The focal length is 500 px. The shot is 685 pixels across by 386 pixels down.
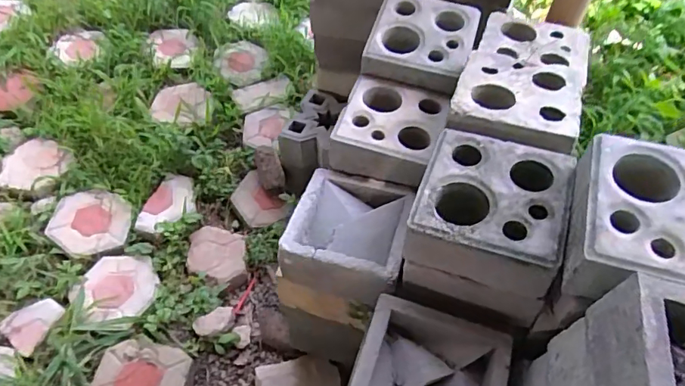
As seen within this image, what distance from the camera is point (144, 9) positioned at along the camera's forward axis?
172.2cm

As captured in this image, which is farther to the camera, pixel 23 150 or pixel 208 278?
pixel 23 150

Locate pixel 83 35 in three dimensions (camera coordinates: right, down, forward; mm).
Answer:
(-874, -530, 1675)

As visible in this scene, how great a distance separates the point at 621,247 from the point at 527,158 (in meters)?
0.22

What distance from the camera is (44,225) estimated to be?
1.29m

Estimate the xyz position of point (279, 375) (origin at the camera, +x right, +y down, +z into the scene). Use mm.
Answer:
(-137, 394, 1074)

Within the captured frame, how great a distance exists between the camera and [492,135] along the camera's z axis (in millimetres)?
766

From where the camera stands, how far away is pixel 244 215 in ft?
4.56

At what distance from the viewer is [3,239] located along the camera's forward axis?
1257 millimetres

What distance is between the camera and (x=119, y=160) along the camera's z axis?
1.37 meters

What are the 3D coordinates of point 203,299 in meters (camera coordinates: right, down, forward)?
(-0.337, 0.257, 1.198)

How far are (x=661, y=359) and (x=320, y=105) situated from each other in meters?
1.05

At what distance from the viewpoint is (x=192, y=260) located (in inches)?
49.60

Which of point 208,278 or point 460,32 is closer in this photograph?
point 460,32

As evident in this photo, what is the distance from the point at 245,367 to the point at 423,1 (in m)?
0.91

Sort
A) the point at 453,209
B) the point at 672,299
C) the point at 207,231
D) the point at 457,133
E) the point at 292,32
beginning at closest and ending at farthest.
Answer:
the point at 672,299, the point at 453,209, the point at 457,133, the point at 207,231, the point at 292,32

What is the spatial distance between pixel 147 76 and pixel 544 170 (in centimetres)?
133.0

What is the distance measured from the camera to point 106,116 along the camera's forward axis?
1376mm

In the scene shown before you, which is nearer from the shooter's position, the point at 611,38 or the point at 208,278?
the point at 208,278

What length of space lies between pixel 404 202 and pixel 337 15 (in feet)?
1.80

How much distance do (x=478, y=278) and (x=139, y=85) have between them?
1252 millimetres

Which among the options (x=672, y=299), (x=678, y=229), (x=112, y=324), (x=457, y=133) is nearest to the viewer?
(x=672, y=299)

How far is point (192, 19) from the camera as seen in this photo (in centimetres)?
171.2
